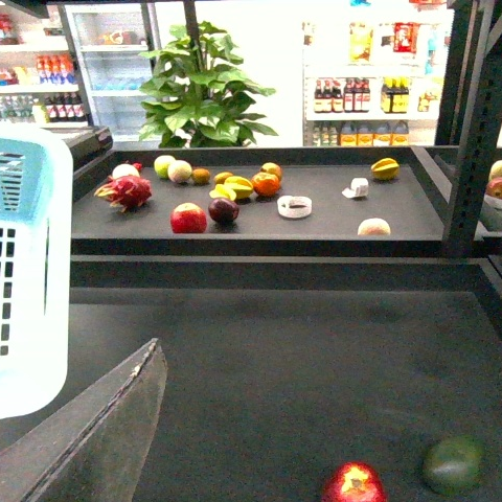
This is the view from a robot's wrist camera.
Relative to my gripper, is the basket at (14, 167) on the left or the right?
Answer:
The basket at (14, 167)? left.
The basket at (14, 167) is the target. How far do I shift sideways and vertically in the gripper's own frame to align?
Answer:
You'd move 29 centimetres left and 6 centimetres down.
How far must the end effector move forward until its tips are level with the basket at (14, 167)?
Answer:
Something like 33 centimetres.
